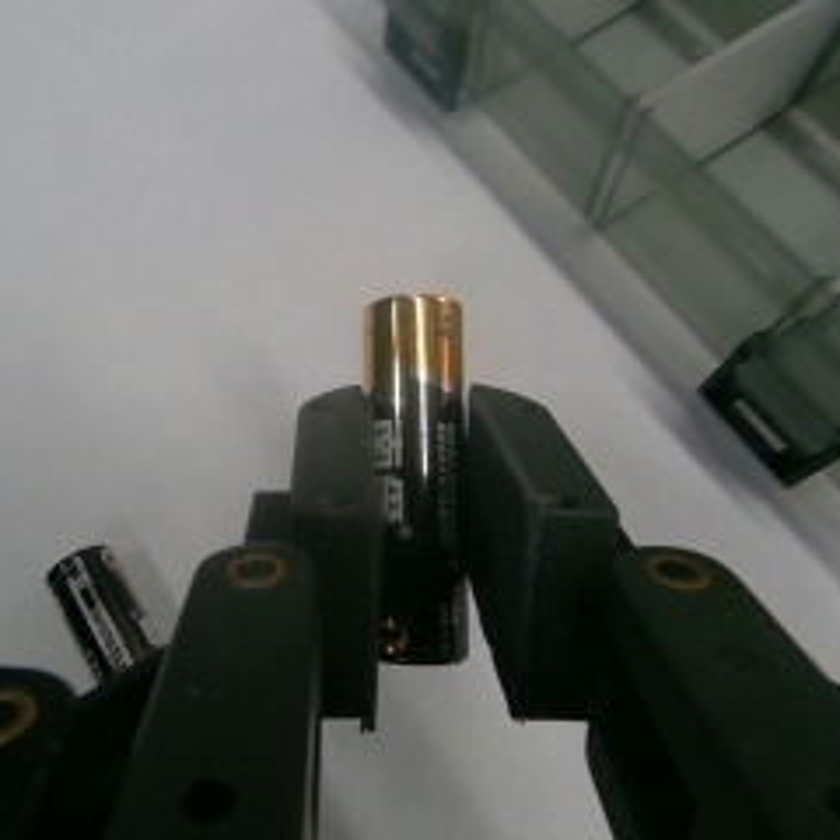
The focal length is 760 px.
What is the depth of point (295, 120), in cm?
19.9
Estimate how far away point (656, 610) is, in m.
0.06
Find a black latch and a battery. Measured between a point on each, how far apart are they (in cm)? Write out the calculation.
Black latch: at (782, 421), depth: about 14.2 cm
Battery: at (99, 614), depth: about 15.2 cm
Gap in the image plane: about 13.7 cm
Depth gap = 15.2 - 14.2 = 1.0 cm
Distance = sqrt(gap in the image plane^2 + depth gap^2) = sqrt(13.7^2 + 1.0^2) = 13.7 cm
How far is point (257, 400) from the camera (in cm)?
17.3
